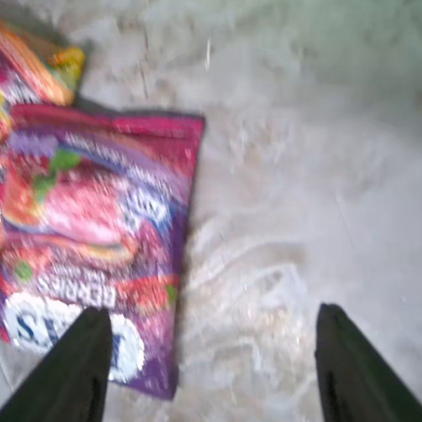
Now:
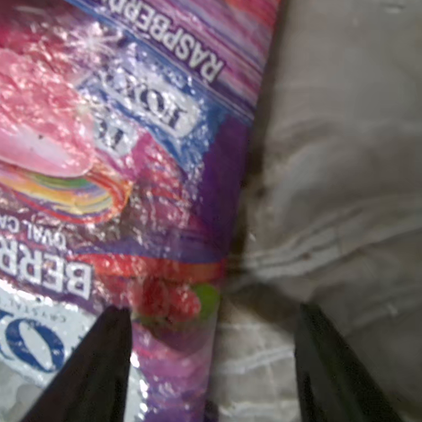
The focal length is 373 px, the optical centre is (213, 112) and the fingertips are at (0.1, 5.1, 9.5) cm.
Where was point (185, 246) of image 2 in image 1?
[163, 270]
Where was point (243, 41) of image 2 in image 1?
[181, 183]
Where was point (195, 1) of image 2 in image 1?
[163, 169]
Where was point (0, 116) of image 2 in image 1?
[81, 218]
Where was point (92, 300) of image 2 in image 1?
[115, 305]
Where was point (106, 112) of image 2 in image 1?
[128, 213]
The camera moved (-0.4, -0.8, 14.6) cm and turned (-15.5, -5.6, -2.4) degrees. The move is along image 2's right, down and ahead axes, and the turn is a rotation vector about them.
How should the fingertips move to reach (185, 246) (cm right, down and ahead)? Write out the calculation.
In image 1: (163, 270)
Lens distortion: small, but non-square pixels can throw off triangulation
Estimated depth ≈ 9.4 cm
Right of the camera ≈ -0.7 cm
Down from the camera ≈ 3.2 cm
Offset = (right, down, depth) − fingertips = (-0.7, 3.2, 9.4) − (0.1, 5.1, 9.5) = (-0.8, -1.9, -0.1) cm
If I closed now, would that point be between the fingertips? maybe
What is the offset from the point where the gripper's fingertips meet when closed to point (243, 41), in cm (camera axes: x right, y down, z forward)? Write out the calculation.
In image 1: (181, 183)
Lens distortion: small, but non-square pixels can throw off triangulation
Estimated depth ≈ 8.2 cm
Right of the camera = (x − centre x) × depth ÷ focal length = (243 − 213) × 8.2 ÷ 373 = 0.7 cm
Down from the camera = (y − centre y) × depth ÷ focal length = (41 − 112) × 8.2 ÷ 373 = -1.6 cm
Offset = (right, down, depth) − fingertips = (0.7, -1.6, 8.2) − (0.1, 5.1, 9.5) = (0.6, -6.7, -1.3) cm
If I closed now, would that point be between the fingertips? no
